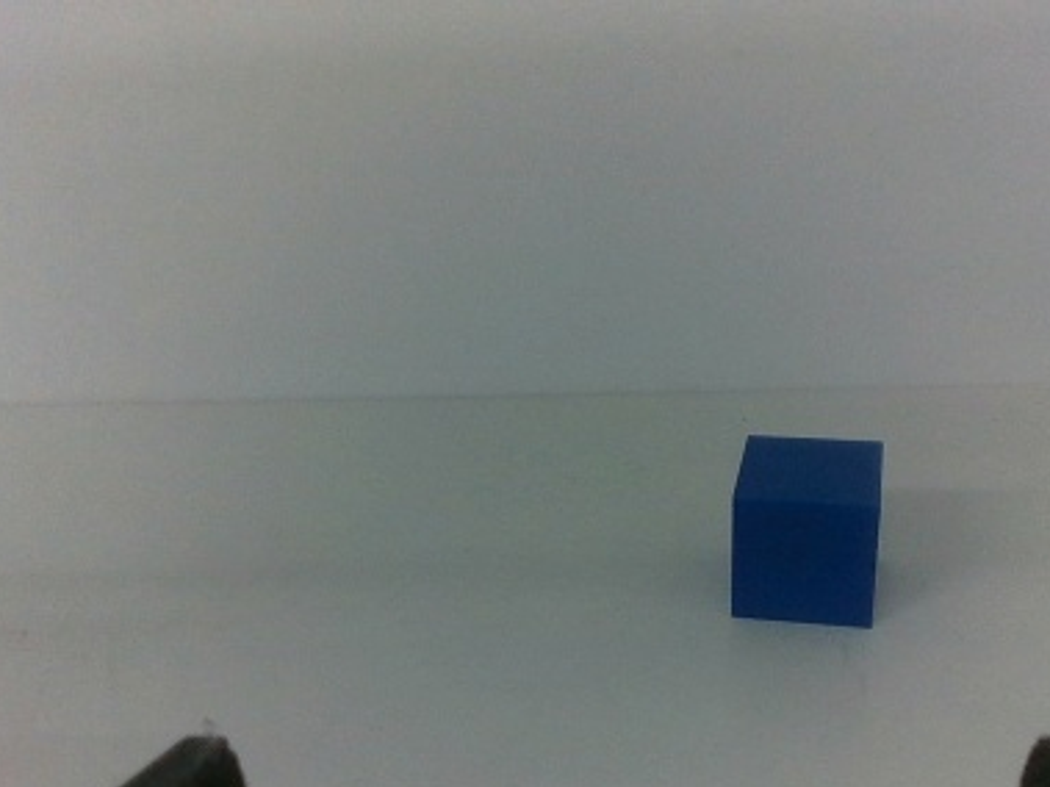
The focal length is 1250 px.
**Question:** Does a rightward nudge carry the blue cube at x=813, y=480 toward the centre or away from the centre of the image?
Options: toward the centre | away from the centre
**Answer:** away from the centre

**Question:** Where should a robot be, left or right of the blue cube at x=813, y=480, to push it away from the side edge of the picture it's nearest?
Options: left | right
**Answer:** right

